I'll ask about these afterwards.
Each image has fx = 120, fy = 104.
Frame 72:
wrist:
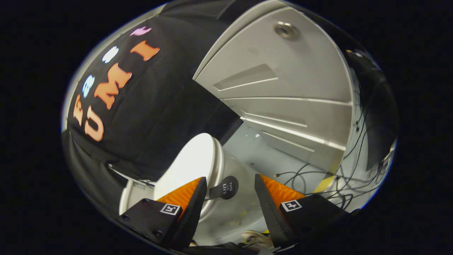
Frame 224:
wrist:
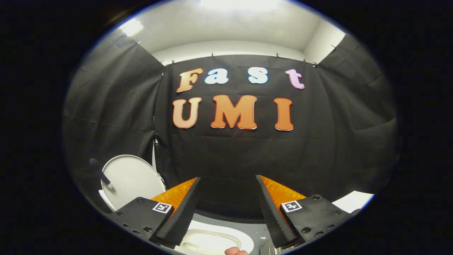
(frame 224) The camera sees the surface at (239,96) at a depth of 100.6 centimeters.
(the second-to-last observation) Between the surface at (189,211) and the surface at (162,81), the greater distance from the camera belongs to the surface at (162,81).
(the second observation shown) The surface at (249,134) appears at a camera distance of 95.8 centimeters.
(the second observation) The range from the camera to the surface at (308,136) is 86.6 centimeters.
